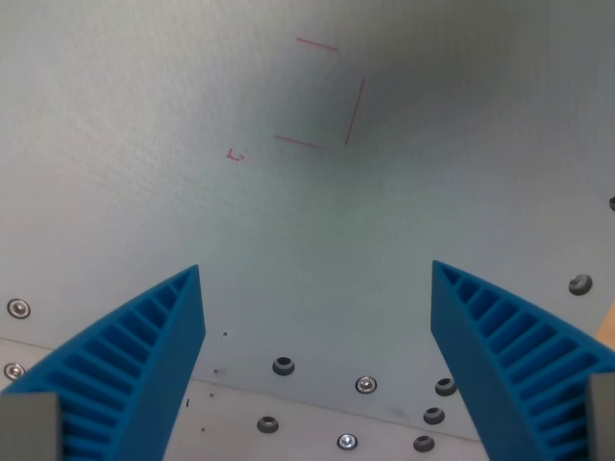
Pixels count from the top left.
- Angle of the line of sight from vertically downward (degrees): 22
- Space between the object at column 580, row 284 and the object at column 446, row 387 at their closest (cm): 11.5
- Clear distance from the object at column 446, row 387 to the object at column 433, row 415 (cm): 1.3
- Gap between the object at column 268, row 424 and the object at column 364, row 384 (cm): 7.4
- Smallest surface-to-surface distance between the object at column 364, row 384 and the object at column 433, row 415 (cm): 4.9
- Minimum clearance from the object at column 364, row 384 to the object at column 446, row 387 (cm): 4.9
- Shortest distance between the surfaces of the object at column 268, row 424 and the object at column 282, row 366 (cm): 4.2
